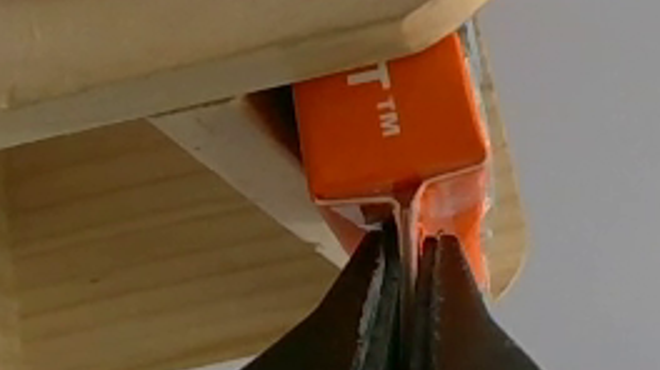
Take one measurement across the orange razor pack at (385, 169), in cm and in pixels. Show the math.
Physical size ≈ 2.5 cm
Edge pixels: (307, 181), (488, 155)
Apparent size = √((488 − 307)² + (181 − 155)²) = 183 px
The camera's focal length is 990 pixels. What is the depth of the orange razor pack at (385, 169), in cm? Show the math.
Distance from the camera = focal length × physical size / apparent size = 990 × 2.5 / 183 = 13.5 cm
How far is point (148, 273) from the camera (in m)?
0.507
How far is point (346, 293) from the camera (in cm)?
11.3
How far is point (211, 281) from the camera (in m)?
0.504
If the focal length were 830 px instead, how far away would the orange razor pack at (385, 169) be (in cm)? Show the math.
Distance from the camera = focal length × physical size / apparent size = 830 × 2.5 / 183 = 11.3 cm
